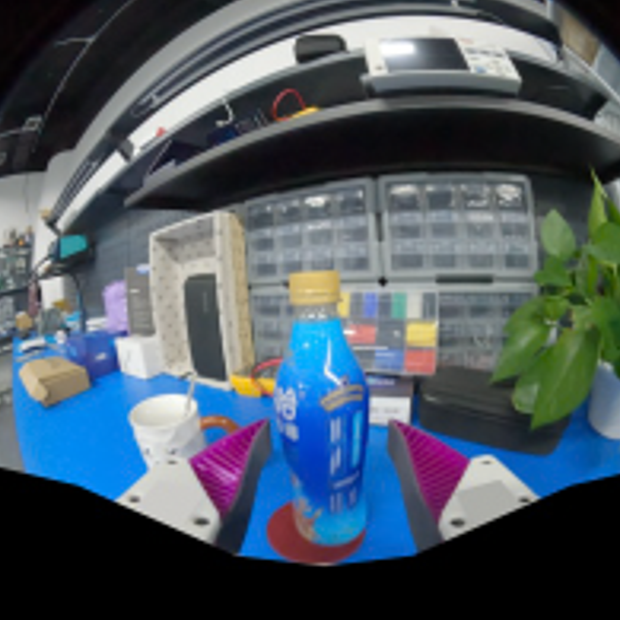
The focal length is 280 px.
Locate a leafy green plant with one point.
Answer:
[605, 303]

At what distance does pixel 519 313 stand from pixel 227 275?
1.599 feet

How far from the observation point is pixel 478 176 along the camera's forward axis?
353 mm

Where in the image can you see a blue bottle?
(325,405)

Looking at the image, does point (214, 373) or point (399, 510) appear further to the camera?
point (214, 373)

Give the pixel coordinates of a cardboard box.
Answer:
[55, 376]

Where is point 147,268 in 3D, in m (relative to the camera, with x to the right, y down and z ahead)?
(-0.448, -0.114, 0.666)

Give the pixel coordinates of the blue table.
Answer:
(90, 456)

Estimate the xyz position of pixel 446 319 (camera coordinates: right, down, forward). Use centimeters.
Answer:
(23.1, 1.6, 43.1)

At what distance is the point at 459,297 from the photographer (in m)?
0.414

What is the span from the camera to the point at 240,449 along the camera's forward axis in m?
0.114

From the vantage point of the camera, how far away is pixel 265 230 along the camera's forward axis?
21.31 inches

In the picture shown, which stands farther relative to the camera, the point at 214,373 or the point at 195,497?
the point at 214,373

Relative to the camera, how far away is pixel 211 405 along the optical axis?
1.504 ft

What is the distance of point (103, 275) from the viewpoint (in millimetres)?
1195

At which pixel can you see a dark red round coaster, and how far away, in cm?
(287, 535), 18.2 cm

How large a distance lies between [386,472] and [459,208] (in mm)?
399

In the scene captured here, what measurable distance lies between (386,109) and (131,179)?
0.991 m

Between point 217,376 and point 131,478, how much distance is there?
0.315m

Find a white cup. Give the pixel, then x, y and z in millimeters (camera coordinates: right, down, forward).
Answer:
[166, 427], at (-133, 107, 214)

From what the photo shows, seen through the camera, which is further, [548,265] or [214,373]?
[214,373]

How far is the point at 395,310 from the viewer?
0.403 m

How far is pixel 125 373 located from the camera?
613 mm
